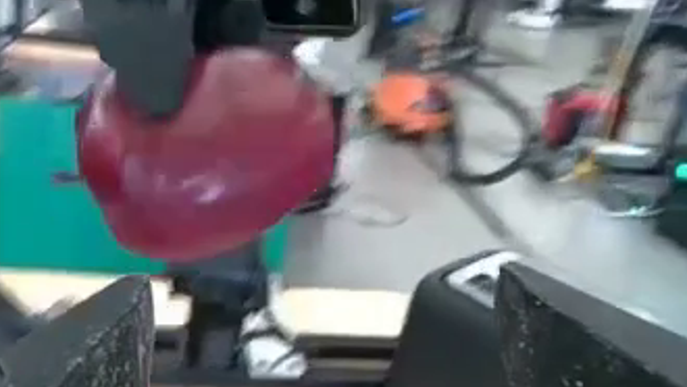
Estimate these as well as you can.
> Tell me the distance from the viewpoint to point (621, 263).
312 cm.
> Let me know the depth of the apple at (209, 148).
21 cm.
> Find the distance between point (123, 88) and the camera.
21 cm.
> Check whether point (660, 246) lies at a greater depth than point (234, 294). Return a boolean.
True
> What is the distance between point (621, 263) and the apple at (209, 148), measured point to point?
317 cm.
